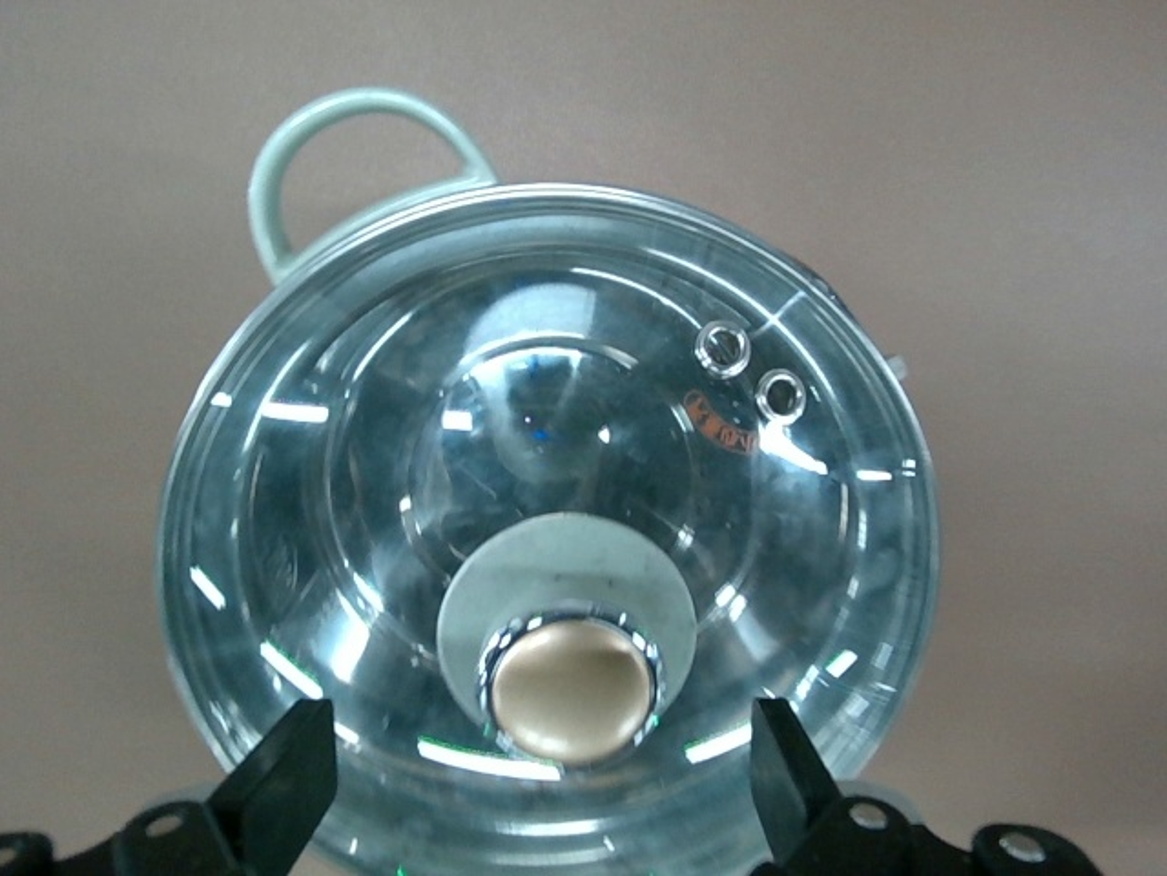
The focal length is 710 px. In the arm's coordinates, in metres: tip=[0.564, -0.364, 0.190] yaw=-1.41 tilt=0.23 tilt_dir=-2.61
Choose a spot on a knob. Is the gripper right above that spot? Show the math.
Knob: at (568, 687)
Spot straight below the gripper: (544, 706)
Offset right in the image ≈ 0.006 m
Offset up in the image ≈ 0.004 m
Image right, in the arm's axes = (cos(yaw), sin(yaw)) = (cos(-1.41), sin(-1.41)) = (0.160, -0.987)
Image up, in the arm's axes = (-sin(yaw), cos(yaw)) = (0.987, 0.160)
Move = offset right * image right + offset up * image up = 0.006 * (0.160, -0.987) + 0.004 * (0.987, 0.160) = (0.005, -0.005) m
New position = tip + move = (0.564, -0.364) + (0.005, -0.005) = (0.569, -0.369) m
Length of the move = sqrt(0.005^2 + (-0.005)^2) = 0.007 m
Lined up (within 0.02 m)? 0.007 < 0.02, so yes
